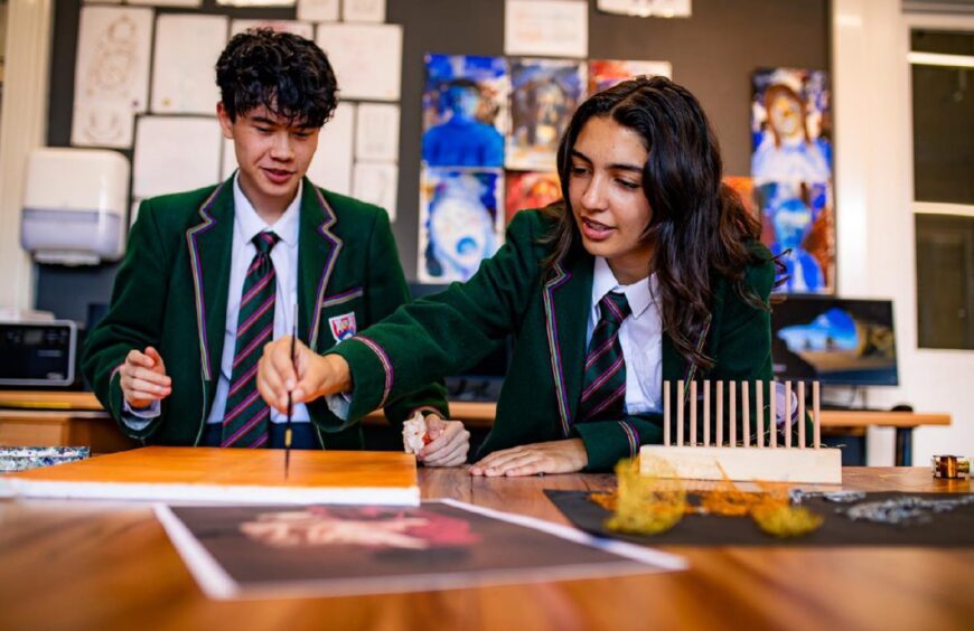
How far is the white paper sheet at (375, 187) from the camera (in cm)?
345.5
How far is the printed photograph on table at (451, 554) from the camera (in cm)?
57.3
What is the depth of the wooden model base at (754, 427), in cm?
114.6
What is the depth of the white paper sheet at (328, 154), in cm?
346.5
